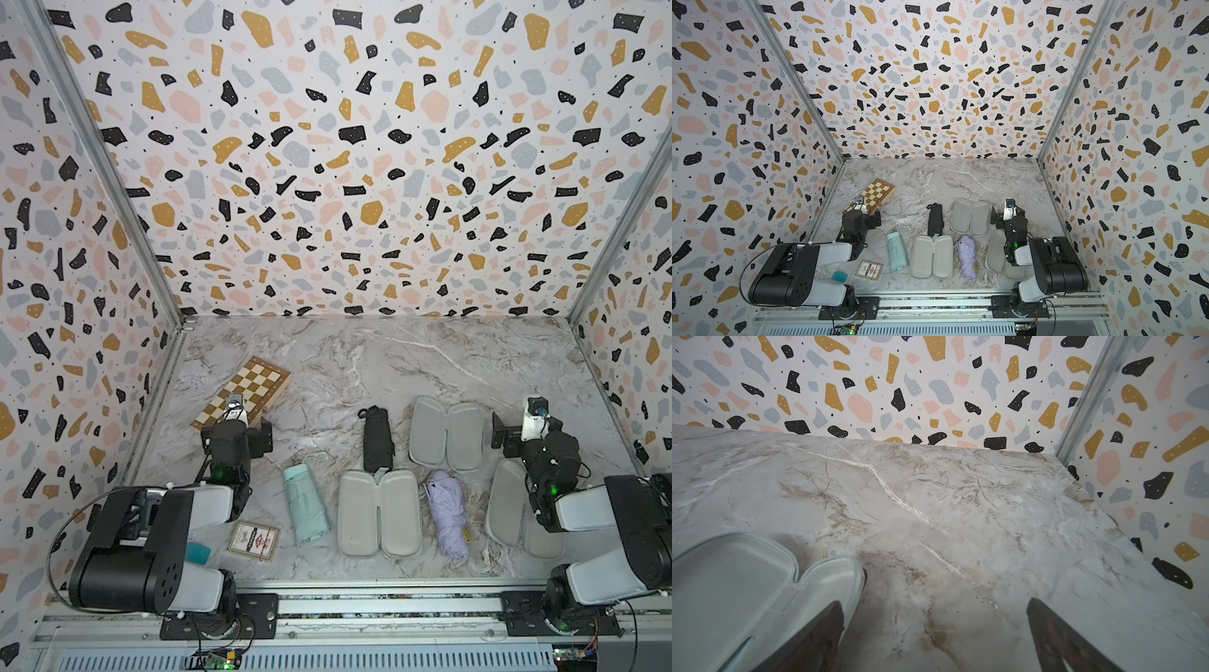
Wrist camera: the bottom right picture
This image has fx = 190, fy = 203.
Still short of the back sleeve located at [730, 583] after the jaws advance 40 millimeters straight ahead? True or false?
true
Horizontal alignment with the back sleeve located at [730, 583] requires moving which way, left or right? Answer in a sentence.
For the back sleeve located at [730, 583], it's left.
